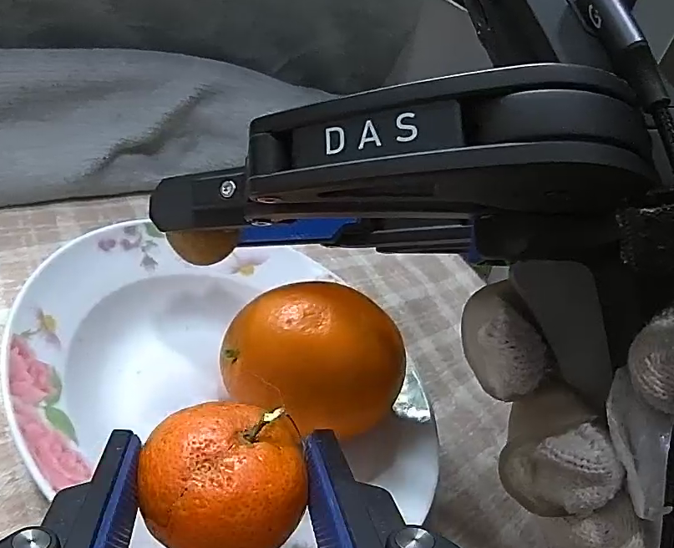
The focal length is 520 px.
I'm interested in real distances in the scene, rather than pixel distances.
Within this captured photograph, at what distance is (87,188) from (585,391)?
0.264m

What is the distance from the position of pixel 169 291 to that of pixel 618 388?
187mm

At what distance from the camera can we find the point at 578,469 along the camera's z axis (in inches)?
4.18

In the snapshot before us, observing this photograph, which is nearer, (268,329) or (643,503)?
(643,503)

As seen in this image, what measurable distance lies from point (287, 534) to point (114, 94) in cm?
25.9

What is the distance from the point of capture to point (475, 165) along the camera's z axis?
0.086m

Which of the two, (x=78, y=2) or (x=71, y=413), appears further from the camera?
(x=78, y=2)

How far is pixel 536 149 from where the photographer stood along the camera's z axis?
80 millimetres

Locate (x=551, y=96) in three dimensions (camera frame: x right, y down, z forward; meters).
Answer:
(0.037, -0.030, 0.078)

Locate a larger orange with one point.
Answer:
[313,358]

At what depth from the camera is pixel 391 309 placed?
0.330m

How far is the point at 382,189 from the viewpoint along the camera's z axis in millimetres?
107

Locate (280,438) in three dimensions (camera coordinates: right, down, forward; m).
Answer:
(-0.012, 0.036, 0.109)

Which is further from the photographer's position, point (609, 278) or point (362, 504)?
point (609, 278)

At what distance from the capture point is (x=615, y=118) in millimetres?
76

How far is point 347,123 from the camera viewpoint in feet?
0.332

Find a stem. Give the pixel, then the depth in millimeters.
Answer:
(256, 430), 106 millimeters

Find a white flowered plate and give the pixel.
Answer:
(50, 375)

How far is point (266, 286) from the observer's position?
9.88 inches

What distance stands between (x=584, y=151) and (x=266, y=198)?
0.069 meters
